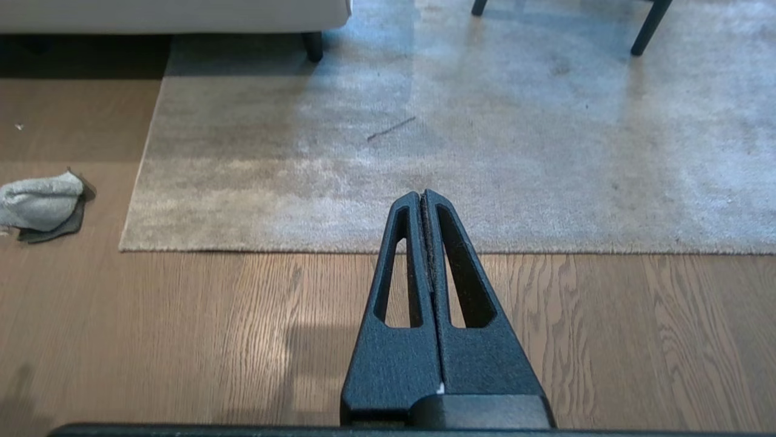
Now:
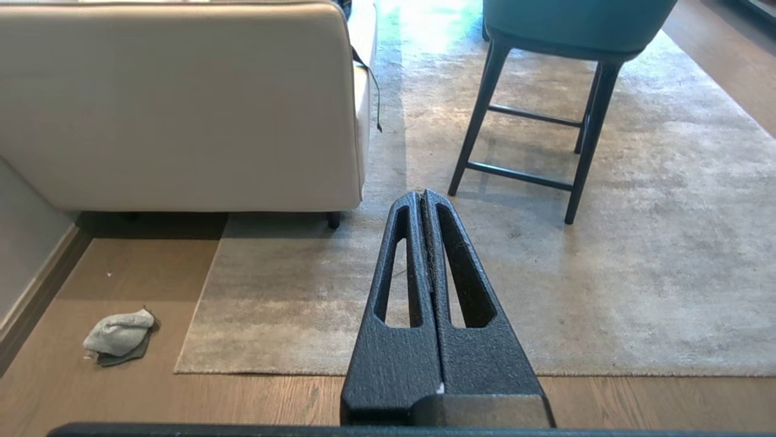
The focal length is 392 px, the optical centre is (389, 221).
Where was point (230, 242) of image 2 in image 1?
[176, 82]
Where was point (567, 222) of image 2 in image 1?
[635, 53]
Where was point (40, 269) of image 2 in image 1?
out of view
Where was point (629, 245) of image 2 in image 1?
[717, 85]
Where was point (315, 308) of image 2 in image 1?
[294, 169]
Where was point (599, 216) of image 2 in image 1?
[680, 44]
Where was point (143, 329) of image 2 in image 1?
[71, 197]
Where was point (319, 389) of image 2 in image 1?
[302, 269]
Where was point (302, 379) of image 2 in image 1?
[280, 257]
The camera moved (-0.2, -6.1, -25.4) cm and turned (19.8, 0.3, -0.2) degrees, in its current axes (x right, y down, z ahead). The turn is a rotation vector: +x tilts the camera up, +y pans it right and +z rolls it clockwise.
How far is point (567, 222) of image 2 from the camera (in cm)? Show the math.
In image 1: (635, 53)
Lens distortion: small
Corrected for the turn = (635, 53) rotated by (-19.8, -0.3, 0.2) degrees = (613, 199)
Shift in x = 613 − 567 = 46 px
Pixels from centre = 613 − 389 = 224 px
Depth = (focal length × move right − pixels from centre × move ahead) / shift = (392 × (-0.2) − 224 × (-25.4)) / 46 = (-78.4 − (-5689.6)) / 46 = 5611.2 / 46 = 122.0 cm
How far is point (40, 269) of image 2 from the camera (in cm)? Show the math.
In image 1: out of view, so can't triangulate
Depth by eye ≈ 103.1 cm
